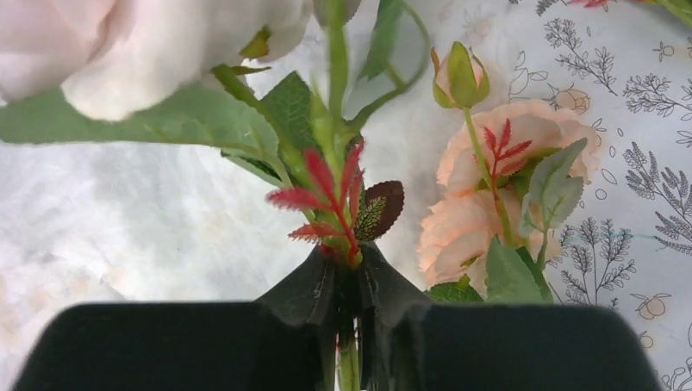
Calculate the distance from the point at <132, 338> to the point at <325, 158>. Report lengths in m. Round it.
0.08 m
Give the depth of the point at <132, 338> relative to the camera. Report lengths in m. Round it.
0.03 m
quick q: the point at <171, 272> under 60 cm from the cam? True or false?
true
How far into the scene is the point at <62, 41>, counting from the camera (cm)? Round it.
7 cm
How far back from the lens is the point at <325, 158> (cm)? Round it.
11 cm
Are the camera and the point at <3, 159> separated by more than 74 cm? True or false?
false
